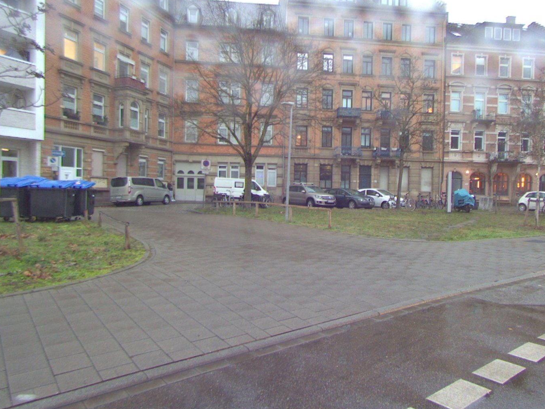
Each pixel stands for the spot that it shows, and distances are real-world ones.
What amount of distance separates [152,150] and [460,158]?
1158 inches

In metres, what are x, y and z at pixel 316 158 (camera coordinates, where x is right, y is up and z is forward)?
(4.30, 4.23, 38.19)

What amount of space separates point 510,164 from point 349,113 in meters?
17.8

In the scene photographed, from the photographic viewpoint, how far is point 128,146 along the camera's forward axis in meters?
31.9

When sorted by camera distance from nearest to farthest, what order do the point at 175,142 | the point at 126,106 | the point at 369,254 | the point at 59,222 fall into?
the point at 369,254
the point at 59,222
the point at 126,106
the point at 175,142

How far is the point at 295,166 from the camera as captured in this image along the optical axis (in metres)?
38.2

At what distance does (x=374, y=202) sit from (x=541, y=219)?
8.97 metres

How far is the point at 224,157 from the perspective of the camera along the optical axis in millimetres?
37463

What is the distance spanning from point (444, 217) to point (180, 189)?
24.8 m

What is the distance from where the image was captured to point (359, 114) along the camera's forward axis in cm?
3751

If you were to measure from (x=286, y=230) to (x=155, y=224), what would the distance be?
5.12m

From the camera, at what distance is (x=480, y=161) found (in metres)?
39.5

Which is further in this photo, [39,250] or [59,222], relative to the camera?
[59,222]

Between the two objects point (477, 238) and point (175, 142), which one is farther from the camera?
point (175, 142)

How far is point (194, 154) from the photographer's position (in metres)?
37.2

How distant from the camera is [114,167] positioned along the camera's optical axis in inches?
1203

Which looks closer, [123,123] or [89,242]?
[89,242]

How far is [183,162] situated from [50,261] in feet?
102

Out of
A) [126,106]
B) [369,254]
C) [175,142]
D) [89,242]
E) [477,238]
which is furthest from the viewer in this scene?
[175,142]

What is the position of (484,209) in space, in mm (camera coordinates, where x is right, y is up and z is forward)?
(14149, -305, 26147)

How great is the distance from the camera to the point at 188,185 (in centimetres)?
3769

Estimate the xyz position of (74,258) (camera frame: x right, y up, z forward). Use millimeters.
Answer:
(-3691, -960, 7633)

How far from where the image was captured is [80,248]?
8257mm
